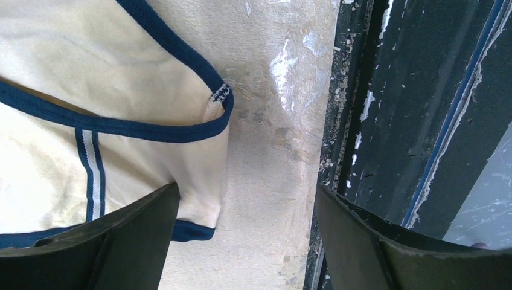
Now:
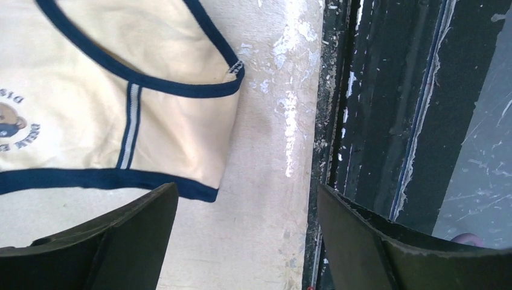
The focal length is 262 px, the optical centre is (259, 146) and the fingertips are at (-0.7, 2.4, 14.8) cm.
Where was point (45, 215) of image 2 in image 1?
out of view
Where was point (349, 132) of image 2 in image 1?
[361, 158]
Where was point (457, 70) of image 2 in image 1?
[501, 82]
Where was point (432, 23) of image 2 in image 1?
[480, 22]
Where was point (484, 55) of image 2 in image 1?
out of view
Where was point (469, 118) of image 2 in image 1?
[502, 132]
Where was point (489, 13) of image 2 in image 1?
out of view
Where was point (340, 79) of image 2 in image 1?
[352, 92]
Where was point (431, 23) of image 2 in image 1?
[479, 23]
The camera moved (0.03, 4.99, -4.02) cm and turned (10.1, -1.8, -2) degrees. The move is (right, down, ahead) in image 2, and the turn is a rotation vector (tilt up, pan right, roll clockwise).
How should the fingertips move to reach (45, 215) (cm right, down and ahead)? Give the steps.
In image 1: out of view, so can't triangulate
Estimated depth ≈ 18.6 cm
Right of the camera ≈ -15.4 cm
Down from the camera ≈ 5.0 cm
Offset = (right, down, depth) - fingertips = (-15.4, 5.0, 18.6) - (-0.7, 2.4, 14.8) = (-14.7, 2.6, 3.8) cm
Between the fingers? no
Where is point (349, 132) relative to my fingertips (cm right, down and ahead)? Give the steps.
In image 1: (361, 158)
Lens distortion: small
Without the rotation = (361, 158) rotated by (-10.1, 1.8, 2) degrees = (372, 210)
Shift in y = 210 - 132 = 78 px
Pixels from centre = 210 - 146 = 64 px
Depth = (focal length * move down - pixels from centre * move ahead) / shift = (262 * 4.99 - 64 * (-4.02)) / 78 = (1307.38 - (-257.28)) / 78 = 1564.66 / 78 = 20.1 cm
Right of the camera = (x - centre x) * depth / focal length = (349 - 259) * 20.1 / 262 = 6.9 cm
Down from the camera = (y - centre y) * depth / focal length = (132 - 146) * 20.1 / 262 = -1.1 cm
Offset = (right, down, depth) - fingertips = (6.9, -1.1, 20.1) - (-0.7, 2.4, 14.8) = (7.6, -3.5, 5.3) cm
Between the fingers? no
